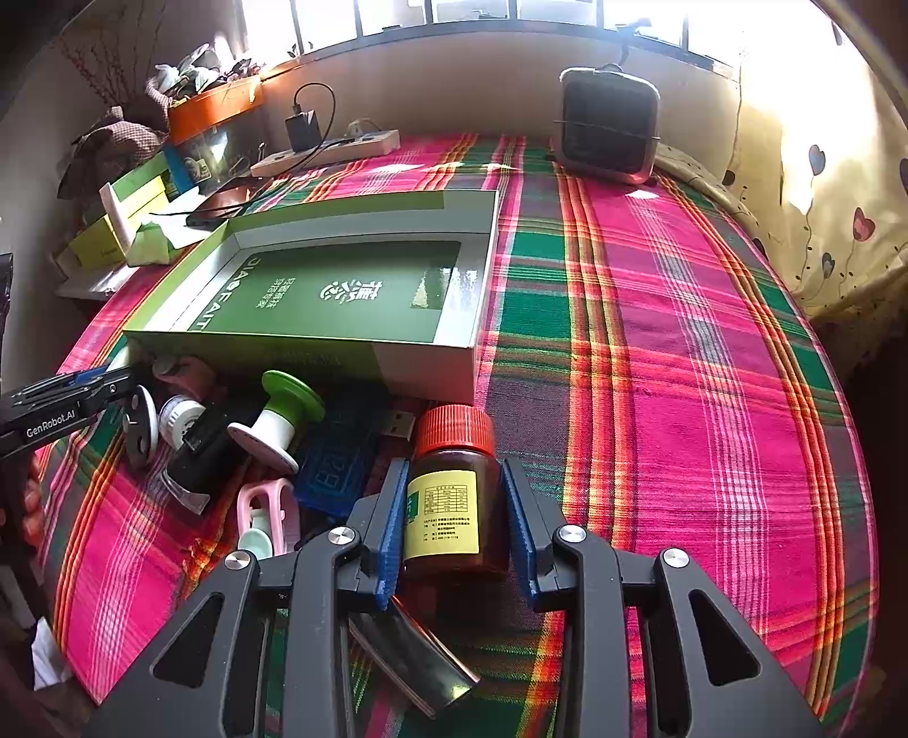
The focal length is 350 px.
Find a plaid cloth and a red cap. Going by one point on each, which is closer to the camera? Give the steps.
Plaid cloth: pixel (660, 388), depth ≈ 14.6 cm
Red cap: pixel (449, 426), depth ≈ 11.0 cm
Depths: 11.0 < 14.6
Closer: red cap
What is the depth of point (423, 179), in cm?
33.1
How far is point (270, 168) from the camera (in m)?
0.44
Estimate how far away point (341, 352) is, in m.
0.13
